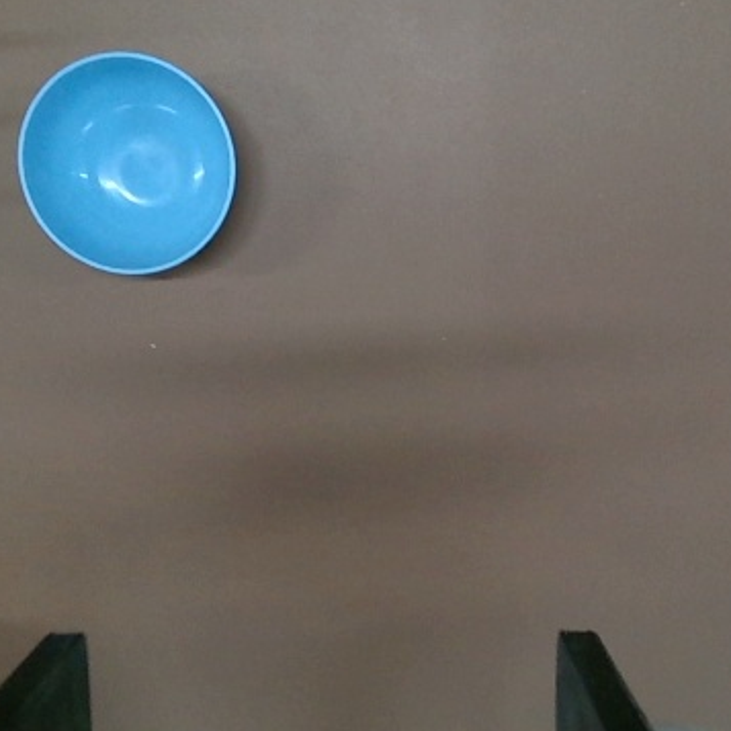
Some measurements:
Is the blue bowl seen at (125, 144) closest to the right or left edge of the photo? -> left
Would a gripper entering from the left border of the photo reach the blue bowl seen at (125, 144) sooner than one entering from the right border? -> yes
